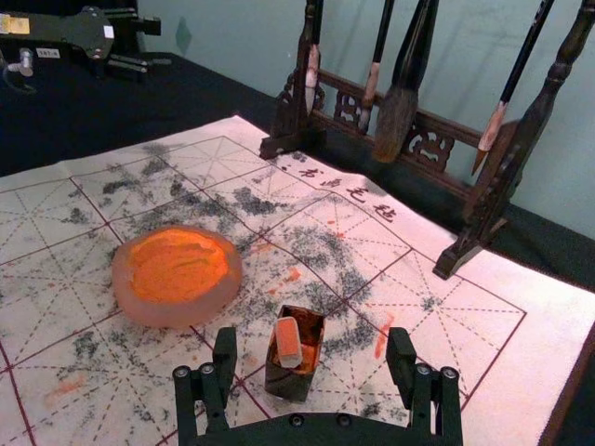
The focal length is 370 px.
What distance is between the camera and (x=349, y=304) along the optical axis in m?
0.275

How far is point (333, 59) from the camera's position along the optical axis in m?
0.524

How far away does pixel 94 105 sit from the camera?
54.1 centimetres

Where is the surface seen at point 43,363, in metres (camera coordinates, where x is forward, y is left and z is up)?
(0.221, 0.154, -0.086)

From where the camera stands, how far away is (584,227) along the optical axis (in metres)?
0.369

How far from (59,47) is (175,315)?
286mm

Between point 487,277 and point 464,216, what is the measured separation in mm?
55

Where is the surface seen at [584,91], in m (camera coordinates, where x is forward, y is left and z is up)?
(0.335, -0.267, 0.122)

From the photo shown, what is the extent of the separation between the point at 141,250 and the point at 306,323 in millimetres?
150

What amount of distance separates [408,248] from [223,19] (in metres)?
0.568

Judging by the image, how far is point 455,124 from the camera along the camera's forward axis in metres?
0.305

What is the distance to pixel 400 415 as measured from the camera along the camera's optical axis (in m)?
0.213

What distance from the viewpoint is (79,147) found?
1.434 feet

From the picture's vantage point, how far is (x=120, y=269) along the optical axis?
27.0 centimetres

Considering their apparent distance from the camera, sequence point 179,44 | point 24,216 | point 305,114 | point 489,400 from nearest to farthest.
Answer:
point 489,400
point 24,216
point 305,114
point 179,44

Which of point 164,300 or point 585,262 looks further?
point 585,262

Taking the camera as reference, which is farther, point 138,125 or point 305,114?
point 138,125
